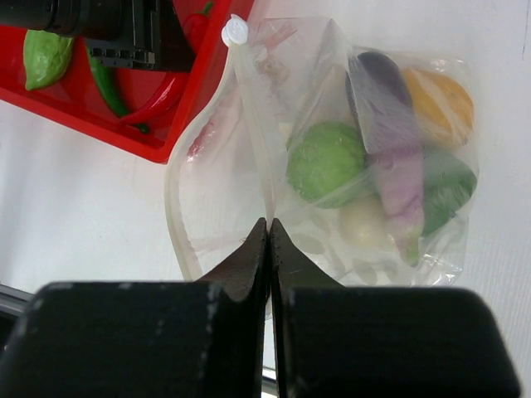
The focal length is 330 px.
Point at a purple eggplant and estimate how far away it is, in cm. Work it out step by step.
Location: (378, 94)
Edges: (365, 52), (421, 233)
Size in the image = √((421 - 365)² + (233 - 52)²) = 189 px
Real size ≈ 19.9 cm
Depth = focal length × real size / size in the image = 330 × 19.9 / 189 = 34.7 cm
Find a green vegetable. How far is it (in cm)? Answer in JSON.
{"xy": [46, 50], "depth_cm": 43.3}
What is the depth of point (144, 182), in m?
0.434
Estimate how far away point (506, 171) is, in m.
0.324
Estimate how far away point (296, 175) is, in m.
0.347
